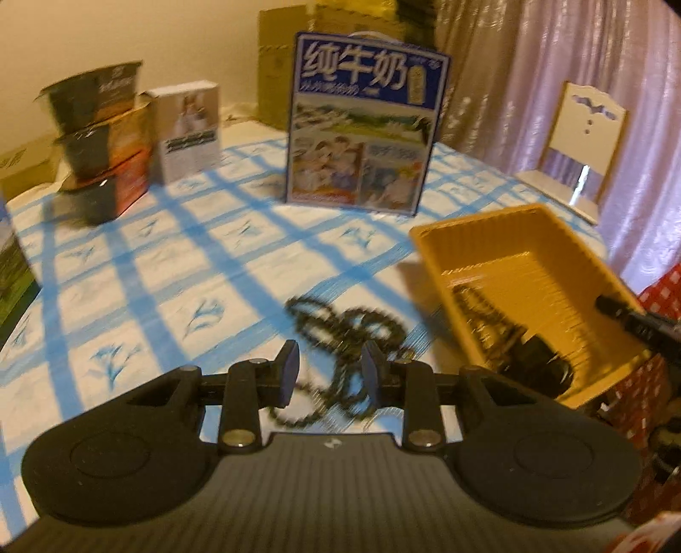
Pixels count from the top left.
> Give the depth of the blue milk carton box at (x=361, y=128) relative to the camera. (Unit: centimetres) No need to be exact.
44
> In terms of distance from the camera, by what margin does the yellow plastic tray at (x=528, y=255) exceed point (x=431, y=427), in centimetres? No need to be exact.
34
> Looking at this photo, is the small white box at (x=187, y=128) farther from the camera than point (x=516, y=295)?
yes
